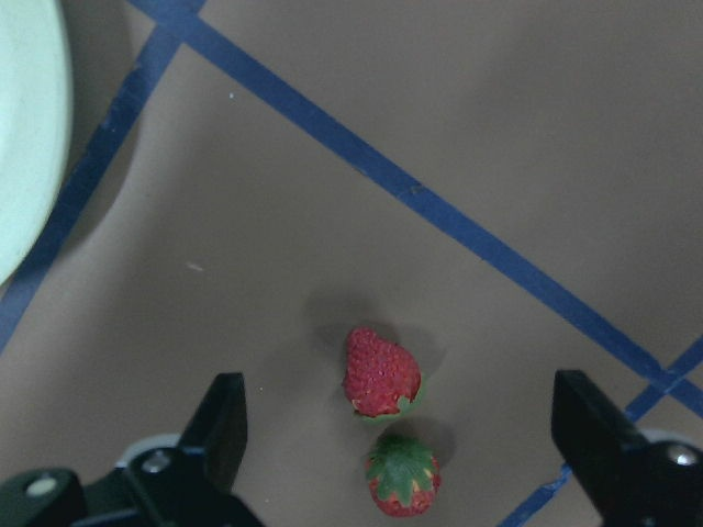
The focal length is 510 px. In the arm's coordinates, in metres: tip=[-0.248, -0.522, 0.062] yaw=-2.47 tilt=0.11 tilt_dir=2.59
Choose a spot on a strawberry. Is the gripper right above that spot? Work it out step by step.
Strawberry: pixel (403, 478)
Spot straight below the gripper: (386, 317)
Offset right in the image ≈ 0.005 m
Offset up in the image ≈ -0.058 m
Image right, in the arm's axes = (cos(yaw), sin(yaw)) = (cos(-2.47), sin(-2.47)) = (-0.783, -0.622)
Image up, in the arm's axes = (-sin(yaw), cos(yaw)) = (0.622, -0.783)
Move = offset right · image right + offset up · image up = 0.005 · (-0.783, -0.622) + (-0.058) · (0.622, -0.783) = (-0.040, 0.042) m
Goal = tip + move = (-0.248, -0.522) + (-0.040, 0.042) = (-0.288, -0.480) m
Distance to move = √((-0.040)² + 0.042²) = 0.058 m
Lined up (within 0.02 m)? 0.058 ≥ 0.02, so no
